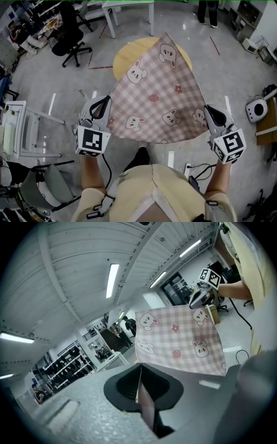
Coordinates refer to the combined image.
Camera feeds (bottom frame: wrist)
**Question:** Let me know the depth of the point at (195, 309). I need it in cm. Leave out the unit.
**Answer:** 24.2

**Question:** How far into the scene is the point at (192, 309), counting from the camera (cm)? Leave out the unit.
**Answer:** 25.0

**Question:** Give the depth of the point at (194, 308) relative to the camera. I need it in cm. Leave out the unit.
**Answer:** 24.5

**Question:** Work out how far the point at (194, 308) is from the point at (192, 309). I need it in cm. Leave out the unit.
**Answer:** 1.0

